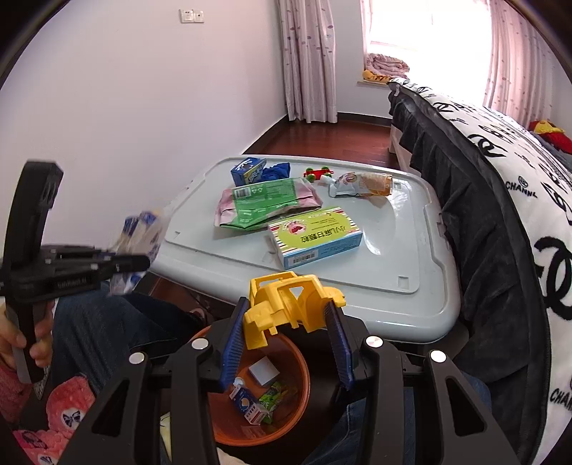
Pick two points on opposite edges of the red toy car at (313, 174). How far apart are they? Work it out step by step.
Real size ≈ 7.2 cm
Edge pixels: (303, 175), (333, 173)
Apparent size = √((333 − 303)² + (175 − 173)²) = 30 px
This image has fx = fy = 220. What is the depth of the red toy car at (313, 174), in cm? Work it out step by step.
Depth = focal length × real size ÷ apparent size = 220 × 7.2 ÷ 30 = 52.8 cm
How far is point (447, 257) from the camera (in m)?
0.326
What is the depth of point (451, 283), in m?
0.290
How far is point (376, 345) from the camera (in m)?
0.070
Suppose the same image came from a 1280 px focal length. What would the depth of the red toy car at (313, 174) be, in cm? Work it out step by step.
Depth = focal length × real size ÷ apparent size = 1280 × 7.2 ÷ 30 = 307.2 cm
